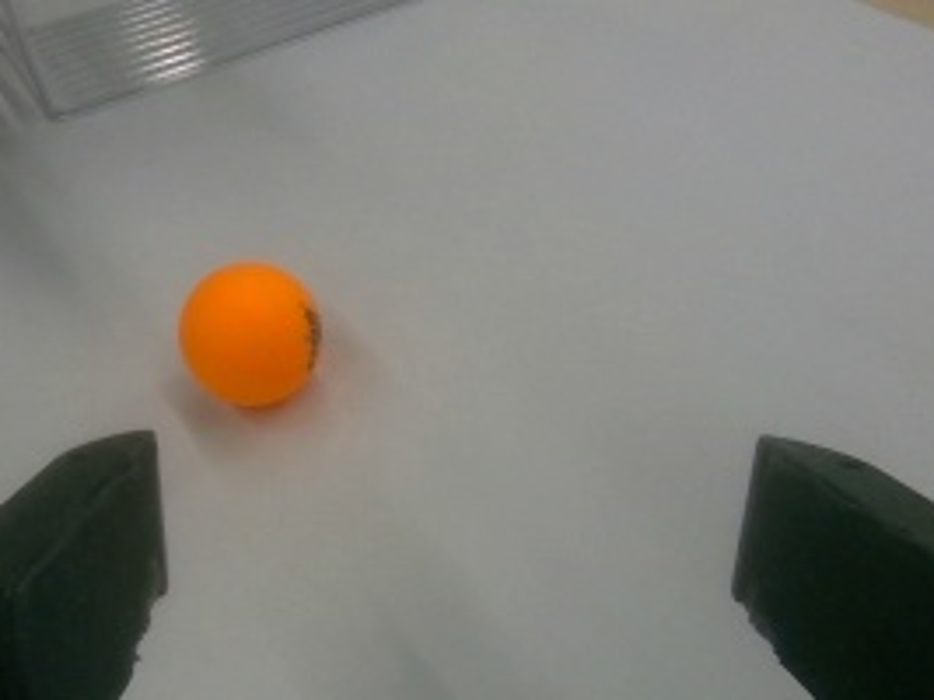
* **the ball real width:** 4 centimeters
* **viewer distance to the ball:** 20 centimeters
